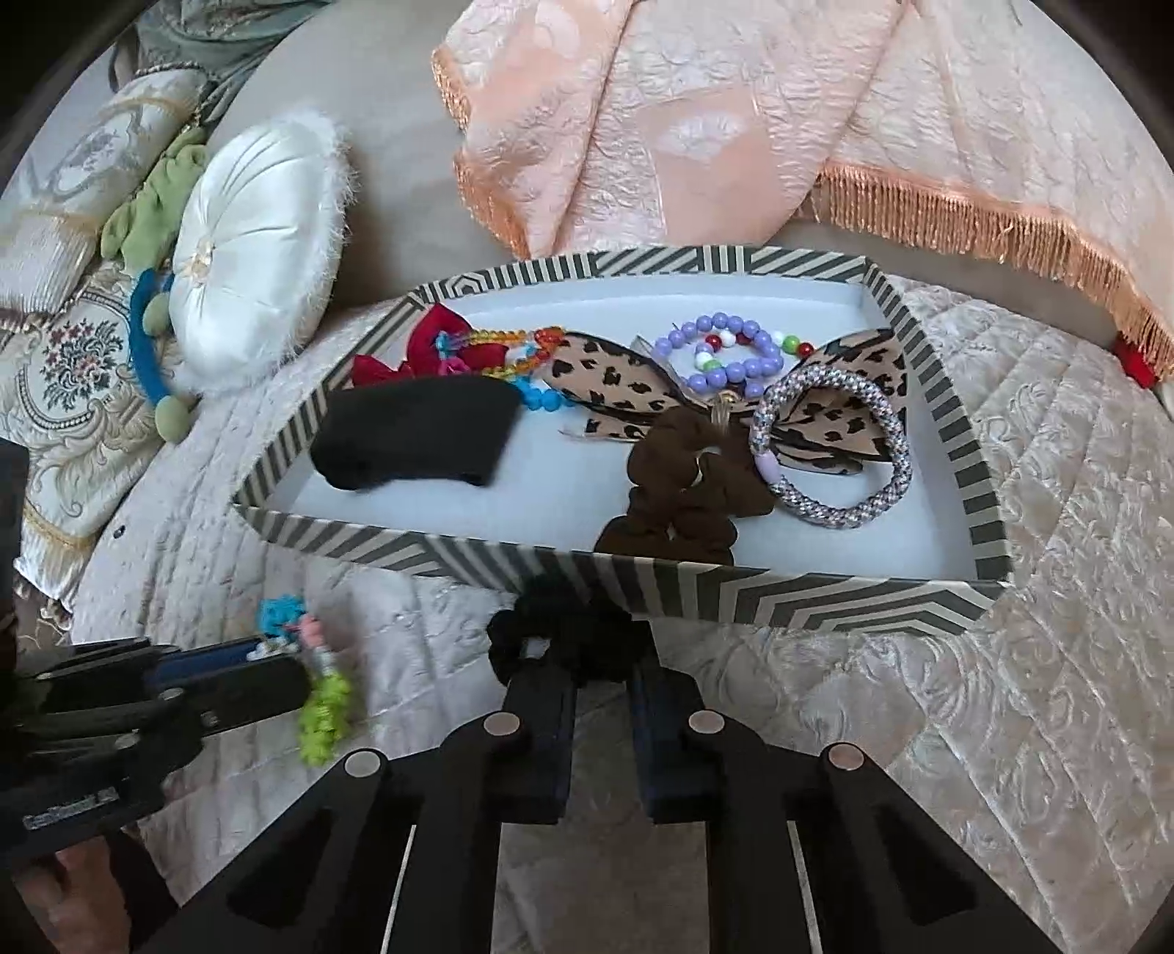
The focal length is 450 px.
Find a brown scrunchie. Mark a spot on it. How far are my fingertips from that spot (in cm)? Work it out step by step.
Where the fingertips would meet: at (594, 646), depth ≈ 12.9 cm
Brown scrunchie: at (674, 518), depth ≈ 14.0 cm
Forward = object depth - fingertip depth = 14.0 - 12.9 = 1.1 cm
Right of the fingertips ≈ 2.5 cm
Down from the fingertips ≈ -3.7 cm
Straight-line distance = sqrt(forward^2 + right^2 + down^2) = sqrt(1.1^2 + 2.5^2 + (-3.7)^2) = 4.6 cm
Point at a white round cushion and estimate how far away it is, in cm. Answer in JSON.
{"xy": [258, 246], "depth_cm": 31.3}
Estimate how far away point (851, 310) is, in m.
0.228
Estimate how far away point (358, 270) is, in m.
0.471
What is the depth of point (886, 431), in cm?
13.0
